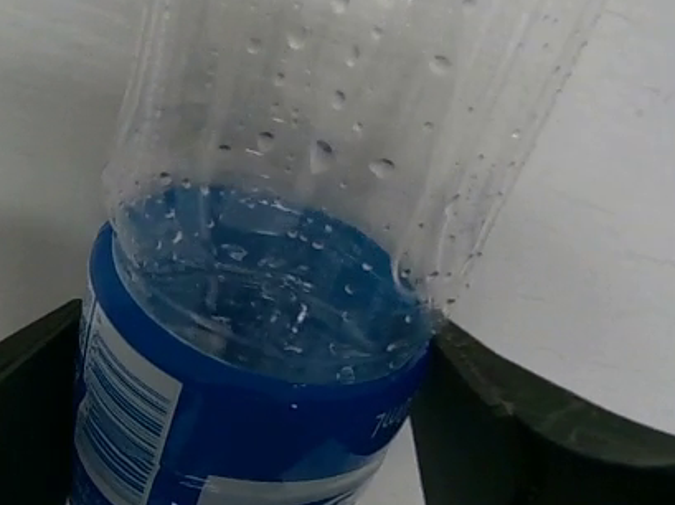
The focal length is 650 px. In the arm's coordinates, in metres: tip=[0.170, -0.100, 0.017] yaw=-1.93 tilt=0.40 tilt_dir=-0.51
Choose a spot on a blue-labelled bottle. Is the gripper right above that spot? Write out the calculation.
Blue-labelled bottle: pixel (370, 15)
Where the gripper would land: (248, 316)
Error right in the image: about 0.026 m
Error up in the image: about 0.064 m
Image right, in the arm's axes = (cos(yaw), sin(yaw)) = (cos(-1.93), sin(-1.93)) = (-0.352, -0.936)
Image up, in the arm's axes = (-sin(yaw), cos(yaw)) = (0.936, -0.352)
Move = error right * image right + error up * image up = 0.026 * (-0.352, -0.936) + 0.064 * (0.936, -0.352) = (0.051, -0.047) m
New position = tip + move = (0.170, -0.100) + (0.051, -0.047) = (0.221, -0.147) m
Length of the move = sqrt(0.051^2 + (-0.047)^2) = 0.069 m
Lined up (within 0.02 m)? 0.069 >= 0.02, so no
